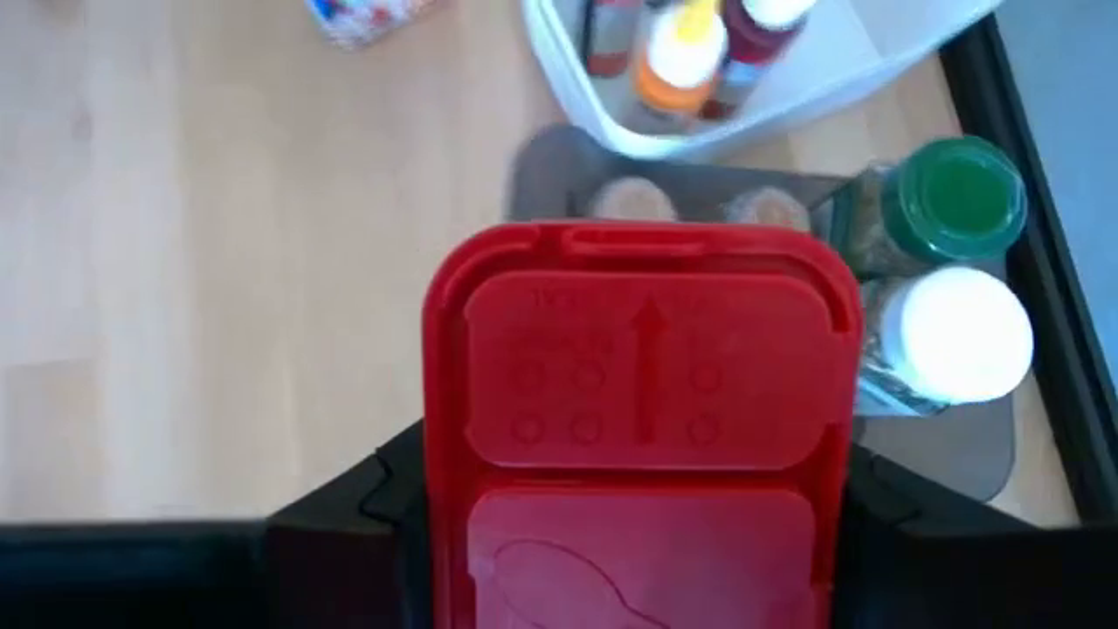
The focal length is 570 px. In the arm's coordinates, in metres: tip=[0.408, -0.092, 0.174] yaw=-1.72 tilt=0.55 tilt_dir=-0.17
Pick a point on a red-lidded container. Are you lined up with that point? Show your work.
Red-lidded container: at (641, 346)
Spot straight below the gripper: (610, 408)
Gap right in the picture ~ -0.001 m
Gap up in the picture ~ 0.006 m
Picture right, in the arm's axes = (cos(yaw), sin(yaw)) = (cos(-1.72), sin(-1.72)) = (-0.149, -0.989)
Picture up, in the arm's axes = (-sin(yaw), cos(yaw)) = (0.989, -0.149)
Move = gap right * picture right + gap up * picture up = -0.001 * (-0.149, -0.989) + 0.006 * (0.989, -0.149) = (0.006, 0.000) m
Target = tip + move = (0.408, -0.092) + (0.006, 0.000) = (0.414, -0.092) m
Length of the move = sqrt(0.006**2 + 0.000**2) = 0.006 m
Lined up (within 0.02 m)? 0.006 < 0.02, so yes
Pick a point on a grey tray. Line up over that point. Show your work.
Grey tray: at (952, 446)
Spot straight below the gripper: (610, 408)
Gap right in the picture ~ 0.196 m
Gap up in the picture ~ -0.014 m
Picture right, in the arm's axes = (cos(yaw), sin(yaw)) = (cos(-1.72), sin(-1.72)) = (-0.149, -0.989)
Picture up, in the arm's axes = (-sin(yaw), cos(yaw)) = (0.989, -0.149)
Move = gap right * picture right + gap up * picture up = 0.196 * (-0.149, -0.989) + (-0.014) * (0.989, -0.149) = (-0.043, -0.192) m
Target = tip + move = (0.408, -0.092) + (-0.043, -0.192) = (0.365, -0.284) m
Length of the move = sqrt((-0.043)**2 + (-0.192)**2) = 0.197 m
Lined up already (within 0.02 m)? 0.197 >= 0.02, so no
